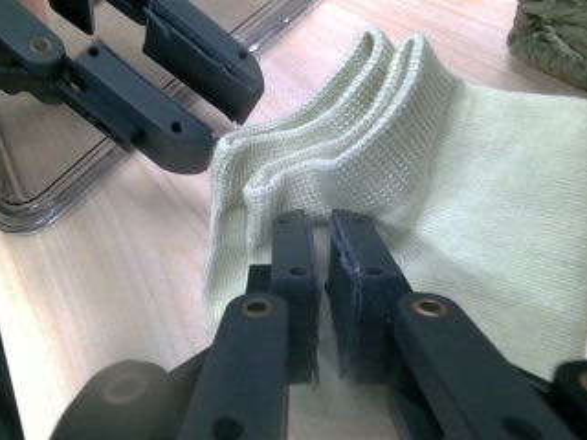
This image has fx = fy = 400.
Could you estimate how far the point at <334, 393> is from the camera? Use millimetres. Relative to the camera, the point at <334, 393> sits at a depth of 96 mm.
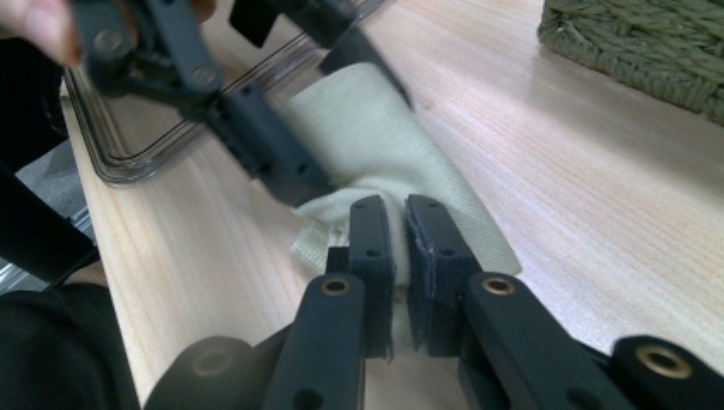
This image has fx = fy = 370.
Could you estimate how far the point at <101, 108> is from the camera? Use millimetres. Relative to the camera, the point at <101, 108> sits at a depth of 222 mm.
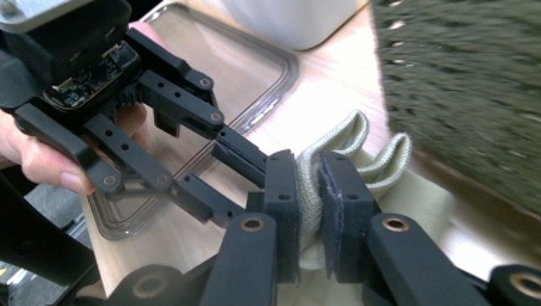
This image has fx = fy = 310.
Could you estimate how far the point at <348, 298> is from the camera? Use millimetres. Relative to the camera, the point at <348, 298> sits at a depth of 130 mm.
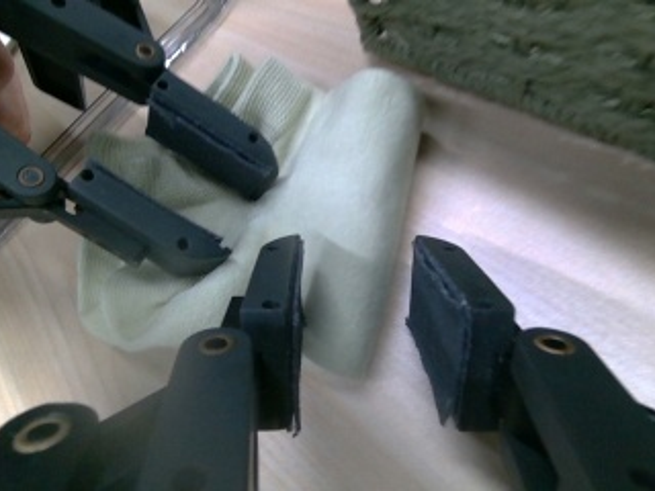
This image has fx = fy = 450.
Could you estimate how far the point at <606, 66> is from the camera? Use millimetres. Relative to the camera, the point at <606, 66> sits at a depth of 97 mm.
